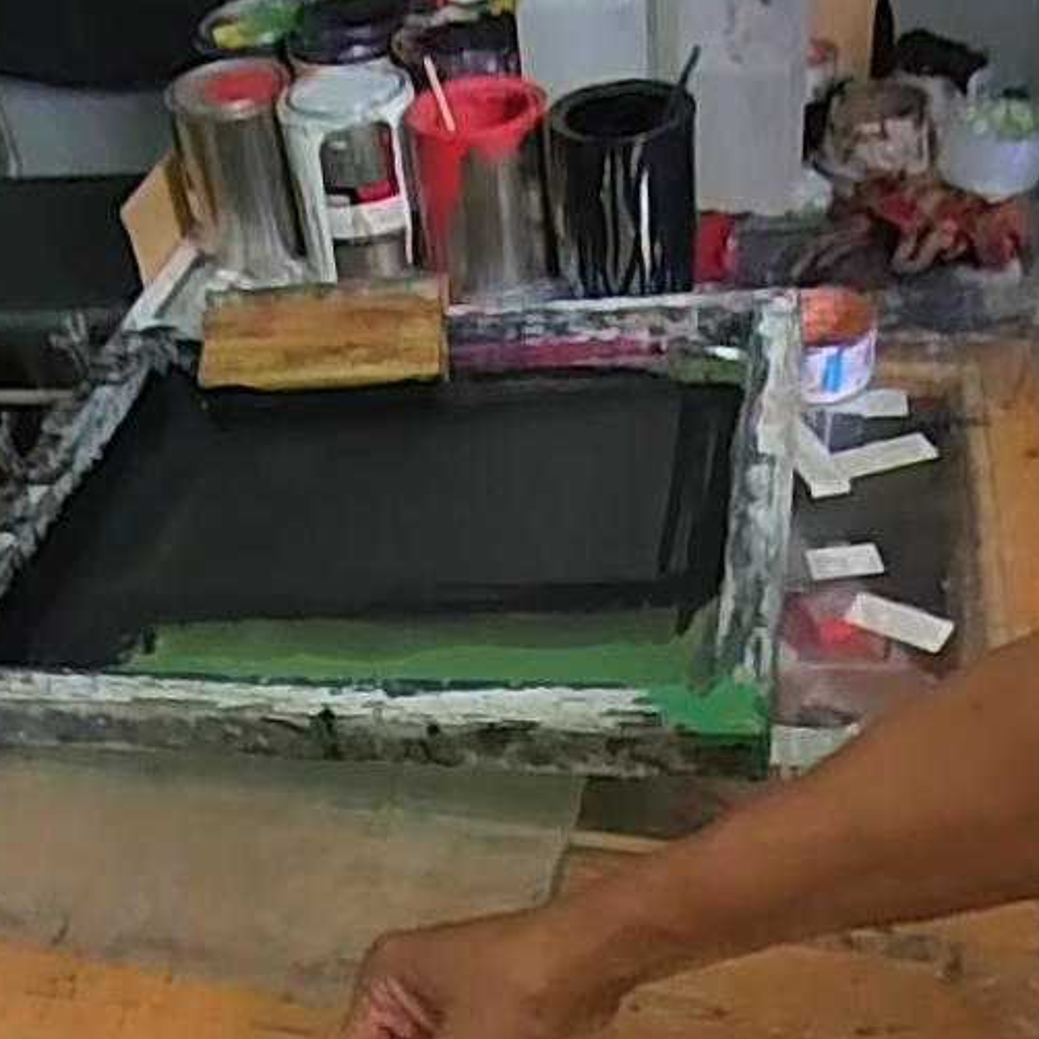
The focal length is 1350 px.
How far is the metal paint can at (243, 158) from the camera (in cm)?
117.4
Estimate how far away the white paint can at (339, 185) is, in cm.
111.7
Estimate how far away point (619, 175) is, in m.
0.99
